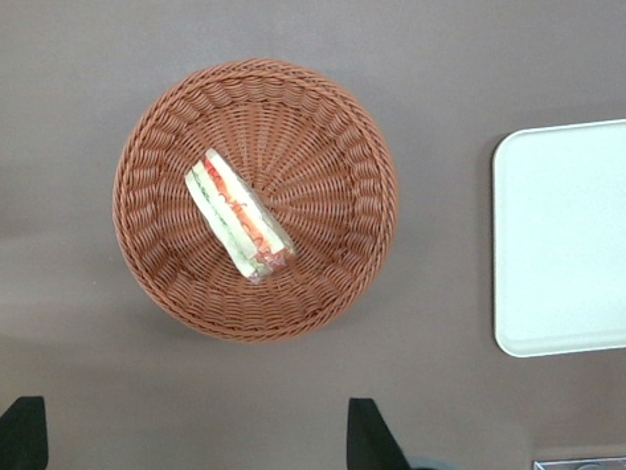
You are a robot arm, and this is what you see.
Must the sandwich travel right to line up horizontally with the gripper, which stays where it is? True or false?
False
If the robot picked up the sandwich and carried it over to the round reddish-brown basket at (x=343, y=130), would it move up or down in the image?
up
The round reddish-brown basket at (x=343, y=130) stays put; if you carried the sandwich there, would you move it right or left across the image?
right
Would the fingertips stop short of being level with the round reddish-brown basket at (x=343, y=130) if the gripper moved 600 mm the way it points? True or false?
False
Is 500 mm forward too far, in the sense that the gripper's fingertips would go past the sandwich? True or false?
True
